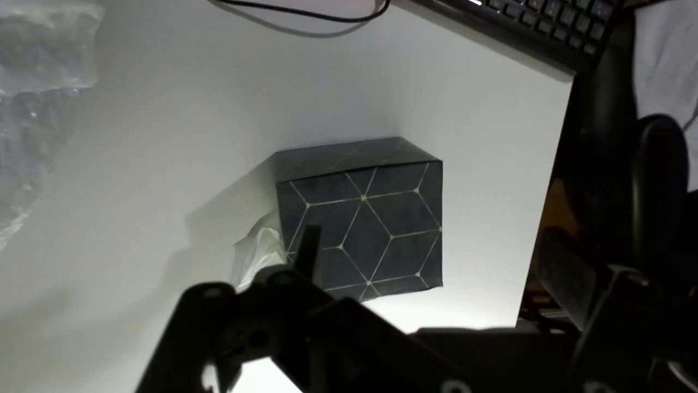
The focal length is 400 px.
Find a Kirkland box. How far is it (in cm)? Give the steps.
Location: (357, 187)
Edges: (282, 230), (441, 211)
Span in the image = sqrt((441 - 282)^2 + (230 - 211)^2) = 160 px
Physical span: about 12.6 cm
Distance = focal length * physical span / span in the image = 400 * 12.6 / 160 = 31.5 cm
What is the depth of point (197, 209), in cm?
39.6
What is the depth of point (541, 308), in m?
1.239
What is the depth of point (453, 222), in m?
0.456
